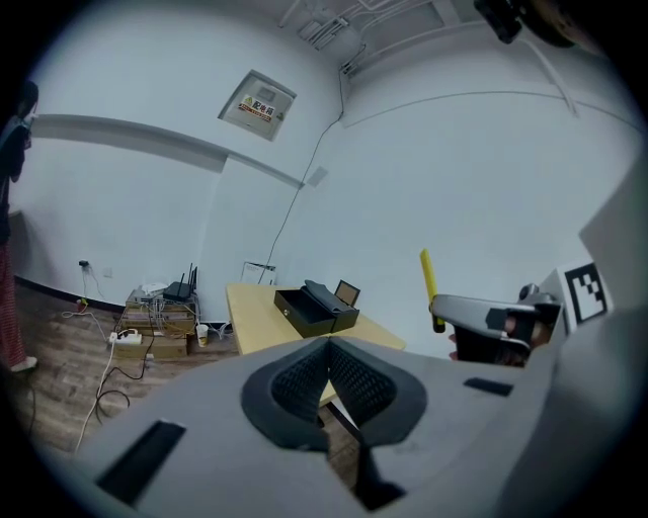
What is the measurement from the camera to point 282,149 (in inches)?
41.92

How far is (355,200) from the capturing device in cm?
93.0

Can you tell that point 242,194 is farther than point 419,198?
Yes

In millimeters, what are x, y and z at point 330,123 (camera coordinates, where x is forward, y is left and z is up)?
(1208, -52, 1326)

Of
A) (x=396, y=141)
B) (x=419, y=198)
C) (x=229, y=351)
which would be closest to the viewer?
(x=419, y=198)

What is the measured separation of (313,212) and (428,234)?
88.9cm

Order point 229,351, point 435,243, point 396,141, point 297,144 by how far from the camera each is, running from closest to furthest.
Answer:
1. point 435,243
2. point 396,141
3. point 229,351
4. point 297,144

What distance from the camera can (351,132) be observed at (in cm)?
106.0

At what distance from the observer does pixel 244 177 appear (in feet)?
3.324

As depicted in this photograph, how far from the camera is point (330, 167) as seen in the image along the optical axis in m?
1.179

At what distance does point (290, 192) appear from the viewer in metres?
1.266

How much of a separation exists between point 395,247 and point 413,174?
15.77 inches

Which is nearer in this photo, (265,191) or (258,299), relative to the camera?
(258,299)

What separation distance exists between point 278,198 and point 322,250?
1.990 feet

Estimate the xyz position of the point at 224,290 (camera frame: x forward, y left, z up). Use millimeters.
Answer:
(1149, 858, -272)

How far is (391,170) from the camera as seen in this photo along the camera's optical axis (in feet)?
2.516

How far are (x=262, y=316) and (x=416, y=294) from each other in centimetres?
62.0

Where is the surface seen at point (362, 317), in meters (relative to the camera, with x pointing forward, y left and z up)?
(0.742, -0.193, -0.298)

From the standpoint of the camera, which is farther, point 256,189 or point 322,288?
point 256,189

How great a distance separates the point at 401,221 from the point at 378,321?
0.512 m

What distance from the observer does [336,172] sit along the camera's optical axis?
1.107 meters

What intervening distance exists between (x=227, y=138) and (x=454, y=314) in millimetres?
1410

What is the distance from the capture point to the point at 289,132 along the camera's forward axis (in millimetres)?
1039
